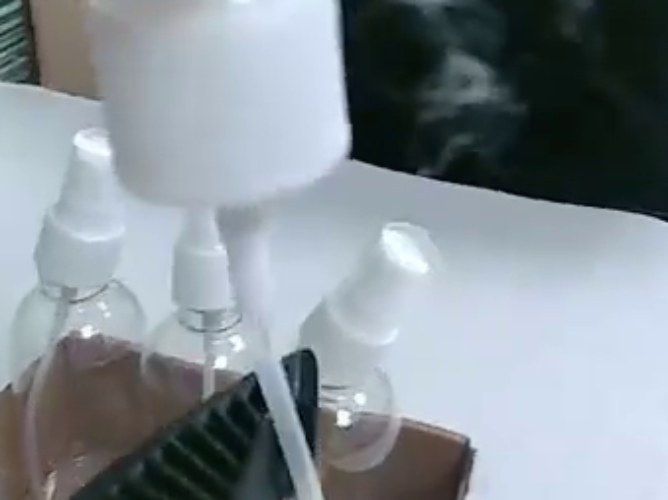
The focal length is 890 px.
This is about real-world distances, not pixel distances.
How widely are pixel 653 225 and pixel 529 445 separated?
19.8 centimetres

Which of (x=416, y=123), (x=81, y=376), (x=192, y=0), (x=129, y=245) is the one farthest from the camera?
(x=416, y=123)

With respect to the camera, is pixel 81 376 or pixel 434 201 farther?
pixel 434 201

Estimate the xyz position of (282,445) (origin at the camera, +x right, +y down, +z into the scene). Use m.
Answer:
(-0.007, 0.026, 0.120)

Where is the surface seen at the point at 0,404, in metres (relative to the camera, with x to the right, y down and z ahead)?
(-0.108, 0.050, 0.297)

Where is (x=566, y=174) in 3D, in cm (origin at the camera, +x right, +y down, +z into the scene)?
(16.4, -5.4, 62.0)

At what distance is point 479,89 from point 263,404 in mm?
503

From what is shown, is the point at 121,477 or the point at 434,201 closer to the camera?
the point at 121,477

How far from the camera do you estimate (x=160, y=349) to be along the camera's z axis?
270mm

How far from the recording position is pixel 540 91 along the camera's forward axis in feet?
1.898

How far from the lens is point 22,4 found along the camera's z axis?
1188mm

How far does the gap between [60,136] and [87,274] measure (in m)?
0.317

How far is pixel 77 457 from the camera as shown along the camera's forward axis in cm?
31.7

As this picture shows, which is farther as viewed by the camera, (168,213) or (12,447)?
(168,213)

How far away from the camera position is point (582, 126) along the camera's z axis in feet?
1.938

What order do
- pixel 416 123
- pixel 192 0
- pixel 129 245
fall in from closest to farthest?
pixel 192 0 < pixel 129 245 < pixel 416 123

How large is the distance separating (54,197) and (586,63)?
33.0 centimetres

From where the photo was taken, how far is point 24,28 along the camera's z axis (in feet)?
3.962

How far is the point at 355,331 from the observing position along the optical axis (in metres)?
0.232

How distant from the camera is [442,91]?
0.604 meters

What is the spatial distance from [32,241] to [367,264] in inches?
11.30

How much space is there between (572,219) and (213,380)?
0.986 ft

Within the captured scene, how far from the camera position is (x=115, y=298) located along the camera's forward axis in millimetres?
279
